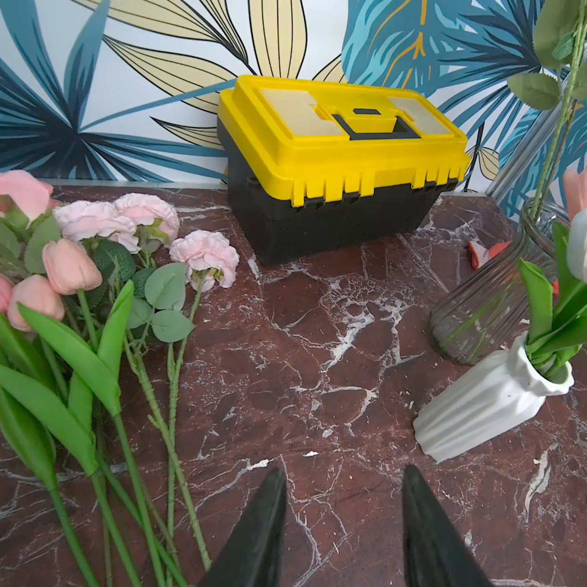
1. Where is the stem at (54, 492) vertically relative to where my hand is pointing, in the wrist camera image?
Down: 15.4 centimeters
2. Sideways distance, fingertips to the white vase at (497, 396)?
Right: 13.5 centimeters
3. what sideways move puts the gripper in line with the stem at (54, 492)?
Left: 22.1 centimeters
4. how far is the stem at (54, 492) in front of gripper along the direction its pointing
9.8 centimeters
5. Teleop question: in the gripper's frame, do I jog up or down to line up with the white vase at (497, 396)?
Down
